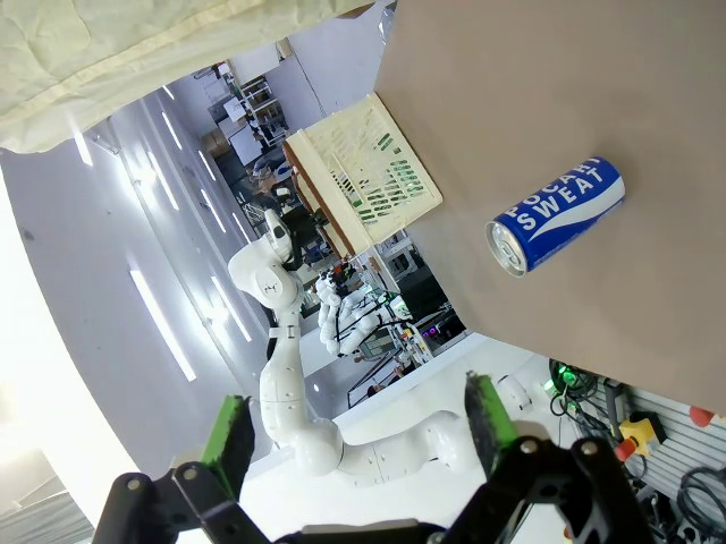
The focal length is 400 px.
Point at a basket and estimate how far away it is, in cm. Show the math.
Pixel: (364, 176)
Edges: (324, 119), (394, 231)
Apparent span = √((394 − 324)² + (231 − 119)²) = 132 px
Real span ≈ 24.9 cm
Distance = focal length × real span ÷ apparent span = 400 × 24.9 ÷ 132 = 75.5 cm
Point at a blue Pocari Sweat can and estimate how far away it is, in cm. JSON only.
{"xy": [553, 215], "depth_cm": 29.6}
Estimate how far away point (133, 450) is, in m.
2.020
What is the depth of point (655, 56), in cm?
19.7
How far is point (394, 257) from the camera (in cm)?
402.5
